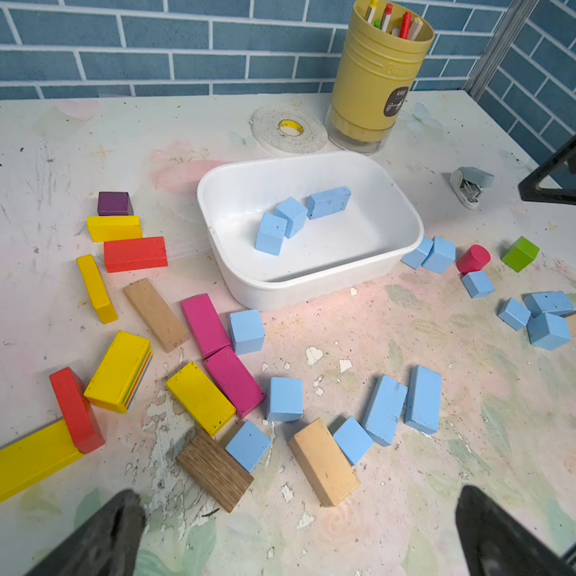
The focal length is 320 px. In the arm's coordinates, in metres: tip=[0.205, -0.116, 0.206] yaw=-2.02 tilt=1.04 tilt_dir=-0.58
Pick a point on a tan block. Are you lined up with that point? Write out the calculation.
Tan block: pixel (328, 471)
Where the gripper would land if lowered straight down: (243, 511)
Error right in the image ≈ 0.063 m
Error up in the image ≈ 0.025 m
Image right, in the arm's axes = (cos(yaw), sin(yaw)) = (cos(-2.02), sin(-2.02)) = (-0.434, -0.901)
Image up, in the arm's axes = (-sin(yaw), cos(yaw)) = (0.901, -0.434)
Move = error right × image right + error up × image up = 0.063 × (-0.434, -0.901) + 0.025 × (0.901, -0.434) = (-0.005, -0.068) m
Goal = tip + move = (0.205, -0.116) + (-0.005, -0.068) = (0.200, -0.184) m
Length of the move = √((-0.005)² + (-0.068)²) = 0.068 m
Lined up (within 0.02 m)? 0.068 ≥ 0.02, so no
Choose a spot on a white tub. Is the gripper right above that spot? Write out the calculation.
White tub: pixel (347, 246)
Where the gripper would land if lowered straight down: (243, 511)
Error right in the image ≈ 0.110 m
Error up in the image ≈ 0.275 m
Image right, in the arm's axes = (cos(yaw), sin(yaw)) = (cos(-2.02), sin(-2.02)) = (-0.434, -0.901)
Image up, in the arm's axes = (-sin(yaw), cos(yaw)) = (0.901, -0.434)
Move = error right × image right + error up × image up = 0.110 × (-0.434, -0.901) + 0.275 × (0.901, -0.434) = (0.200, -0.218) m
Goal = tip + move = (0.205, -0.116) + (0.200, -0.218) = (0.405, -0.334) m
Length of the move = √(0.200² + (-0.218)²) = 0.296 m
Lined up (within 0.02 m)? 0.296 ≥ 0.02, so no
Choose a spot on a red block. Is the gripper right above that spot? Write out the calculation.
Red block: pixel (66, 382)
Where the gripper would land if lowered straight down: (243, 511)
Error right in the image ≈ -0.146 m
Error up in the image ≈ 0.080 m
Image right, in the arm's axes = (cos(yaw), sin(yaw)) = (cos(-2.02), sin(-2.02)) = (-0.434, -0.901)
Image up, in the arm's axes = (-sin(yaw), cos(yaw)) = (0.901, -0.434)
Move = error right × image right + error up × image up = -0.146 × (-0.434, -0.901) + 0.080 × (0.901, -0.434) = (0.135, 0.097) m
Goal = tip + move = (0.205, -0.116) + (0.135, 0.097) = (0.340, -0.019) m
Length of the move = √(0.135² + 0.097²) = 0.166 m
Lined up (within 0.02 m)? 0.166 ≥ 0.02, so no
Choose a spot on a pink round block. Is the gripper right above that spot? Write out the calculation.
Pink round block: pixel (475, 258)
Where the gripper would land if lowered straight down: (243, 511)
Error right in the image ≈ 0.277 m
Error up in the image ≈ 0.264 m
Image right, in the arm's axes = (cos(yaw), sin(yaw)) = (cos(-2.02), sin(-2.02)) = (-0.434, -0.901)
Image up, in the arm's axes = (-sin(yaw), cos(yaw)) = (0.901, -0.434)
Move = error right × image right + error up × image up = 0.277 × (-0.434, -0.901) + 0.264 × (0.901, -0.434) = (0.118, -0.364) m
Goal = tip + move = (0.205, -0.116) + (0.118, -0.364) = (0.323, -0.480) m
Length of the move = √(0.118² + (-0.364)²) = 0.383 m
Lined up (within 0.02 m)? 0.383 ≥ 0.02, so no
